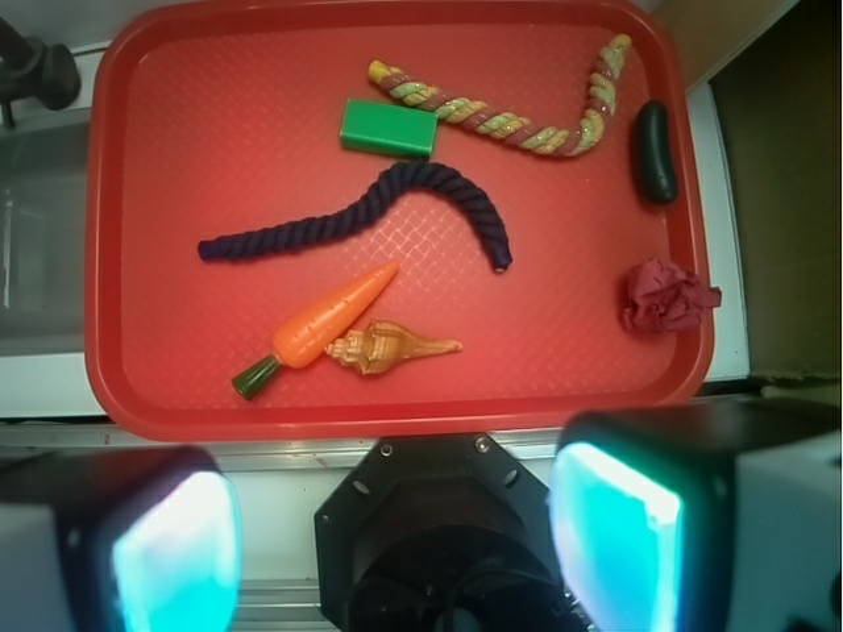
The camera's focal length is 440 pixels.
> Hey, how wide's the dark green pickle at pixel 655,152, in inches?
about 0.9 in
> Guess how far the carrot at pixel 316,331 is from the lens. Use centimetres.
about 26.5 cm
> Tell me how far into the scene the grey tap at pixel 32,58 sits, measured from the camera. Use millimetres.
about 264 mm
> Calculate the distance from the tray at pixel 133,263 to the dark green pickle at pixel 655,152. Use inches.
about 14.2 in
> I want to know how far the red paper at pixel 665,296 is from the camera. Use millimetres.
about 260 mm
